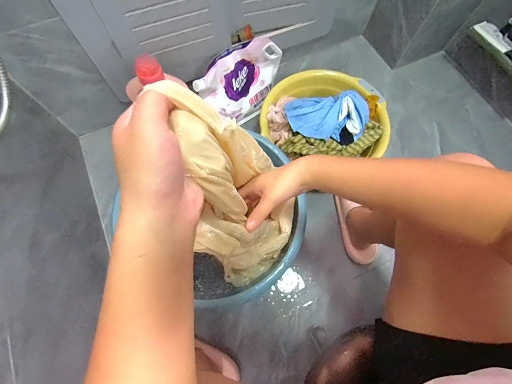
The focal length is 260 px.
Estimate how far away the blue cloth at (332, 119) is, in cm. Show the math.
Endpoints: (288, 122), (369, 110)
Physical size ≈ 22.5 cm
Size in the image = √((369 - 288)² + (122 - 110)²) = 82 px
Depth = focal length · physical size / size in the image = 260 · 22.5 / 82 = 71.3 cm
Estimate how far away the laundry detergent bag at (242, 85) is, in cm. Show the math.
Endpoints: (276, 44), (214, 106)
Physical size ≈ 27.3 cm
Size in the image = √((276 - 214)² + (106 - 44)²) = 88 px
Depth = focal length · physical size / size in the image = 260 · 27.3 / 88 = 80.7 cm
